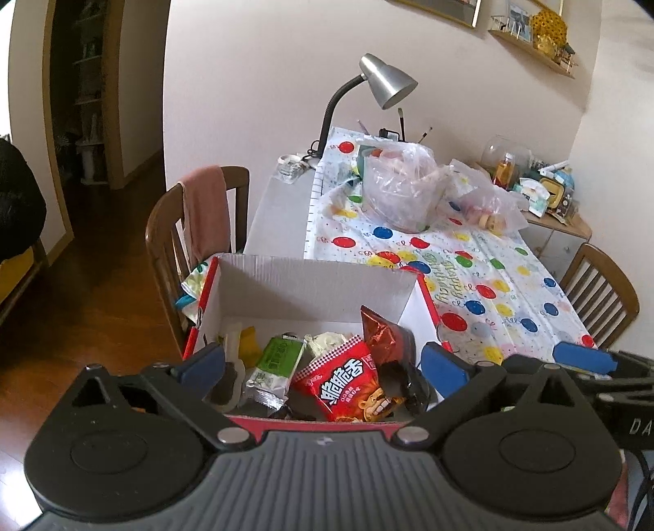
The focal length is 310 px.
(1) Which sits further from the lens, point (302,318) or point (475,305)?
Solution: Point (475,305)
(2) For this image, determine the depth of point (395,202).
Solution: 0.669 metres
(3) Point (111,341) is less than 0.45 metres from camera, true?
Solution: No
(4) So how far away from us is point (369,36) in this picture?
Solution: 0.821 metres
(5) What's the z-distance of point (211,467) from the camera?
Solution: 0.049 metres
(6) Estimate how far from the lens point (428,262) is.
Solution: 0.625 metres
